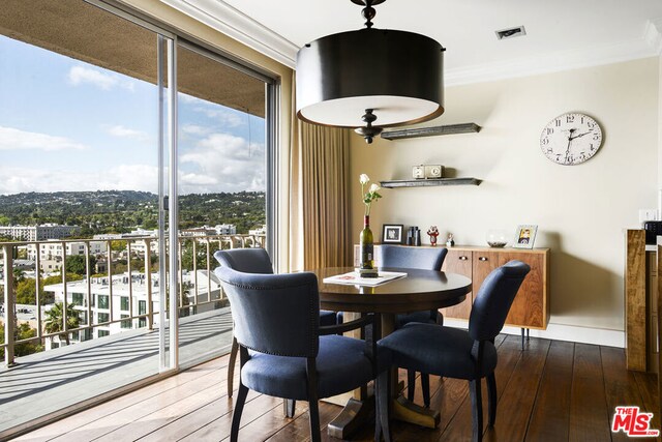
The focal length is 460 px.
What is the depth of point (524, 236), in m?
4.176
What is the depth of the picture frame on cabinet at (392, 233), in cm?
486.3
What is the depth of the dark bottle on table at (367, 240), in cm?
270.1
